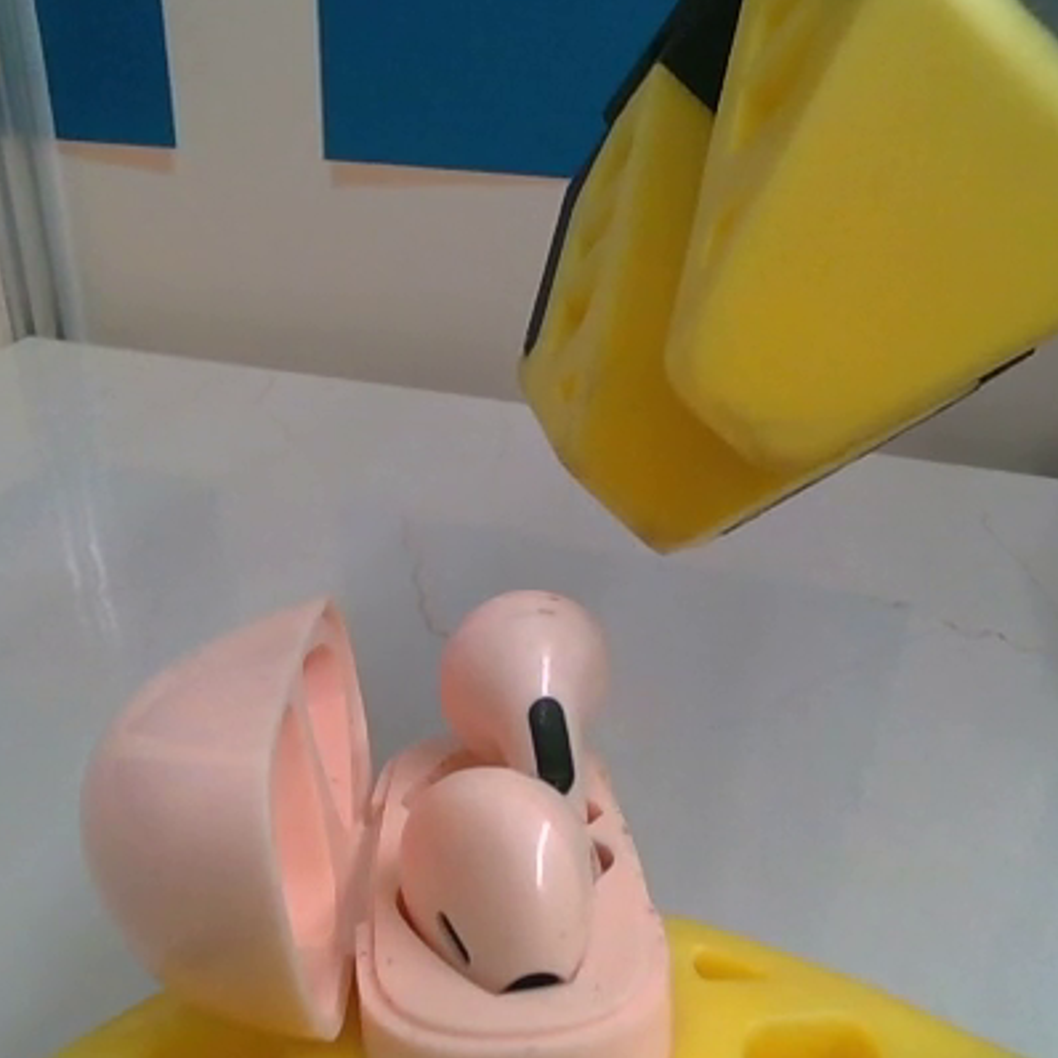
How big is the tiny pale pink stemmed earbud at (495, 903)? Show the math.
Real span ≈ 1.4 cm
Opposite edges: (495, 769), (495, 992)
Span in the image = 992 - 769 = 223 px
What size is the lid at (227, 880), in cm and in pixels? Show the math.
Real span ≈ 2.7 cm
Opposite edges: (227, 636), (227, 1016)
Span in the image = 1016 - 636 = 380 px
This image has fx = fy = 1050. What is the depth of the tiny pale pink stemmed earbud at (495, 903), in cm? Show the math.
Depth = focal length * real span / span in the image = 1050 * 1.4 / 223 = 6.6 cm
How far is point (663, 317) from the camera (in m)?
0.11
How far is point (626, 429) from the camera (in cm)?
10.6
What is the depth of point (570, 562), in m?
0.47
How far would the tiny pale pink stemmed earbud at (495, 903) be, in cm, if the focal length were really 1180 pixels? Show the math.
Depth = focal length * real span / span in the image = 1180 * 1.4 / 223 = 7.4 cm
